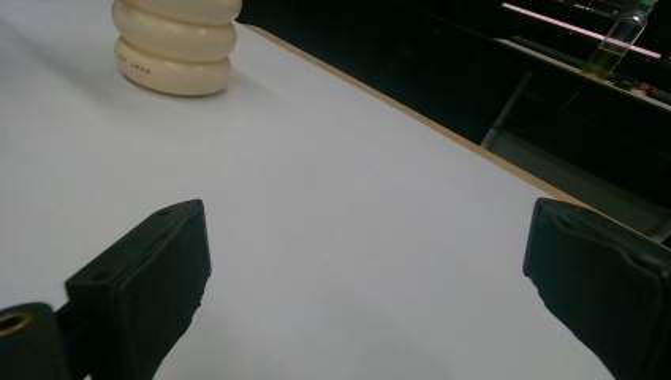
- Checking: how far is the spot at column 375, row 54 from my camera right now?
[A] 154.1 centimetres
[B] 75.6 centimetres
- A
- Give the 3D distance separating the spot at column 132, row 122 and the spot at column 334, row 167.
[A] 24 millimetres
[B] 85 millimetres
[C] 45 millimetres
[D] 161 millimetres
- D
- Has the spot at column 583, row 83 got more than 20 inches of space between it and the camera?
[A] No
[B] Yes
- B
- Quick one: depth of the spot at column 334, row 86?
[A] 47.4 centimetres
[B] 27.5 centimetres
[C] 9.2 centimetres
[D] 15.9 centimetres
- A
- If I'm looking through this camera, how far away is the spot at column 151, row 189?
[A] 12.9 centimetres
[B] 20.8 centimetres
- B
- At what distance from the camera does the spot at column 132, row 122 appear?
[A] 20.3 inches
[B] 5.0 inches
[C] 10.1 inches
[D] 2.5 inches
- C
